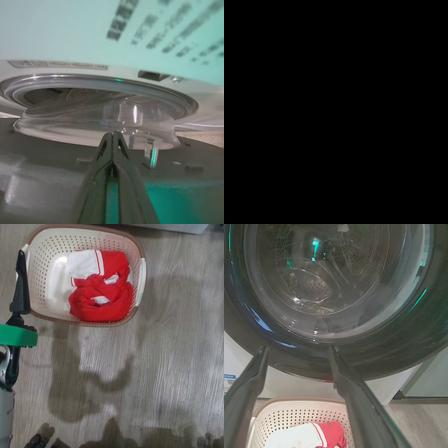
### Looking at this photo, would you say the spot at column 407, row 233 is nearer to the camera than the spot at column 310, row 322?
Yep.

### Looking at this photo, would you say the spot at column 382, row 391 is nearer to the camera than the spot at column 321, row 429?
Nope.

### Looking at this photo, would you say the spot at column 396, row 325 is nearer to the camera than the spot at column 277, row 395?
Yep.

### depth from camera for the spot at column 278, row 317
Roughly 0.334 metres.

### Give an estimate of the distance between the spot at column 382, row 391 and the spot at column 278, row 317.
Roughly 0.416 metres.

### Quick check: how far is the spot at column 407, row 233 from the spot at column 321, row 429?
Roughly 0.492 metres.

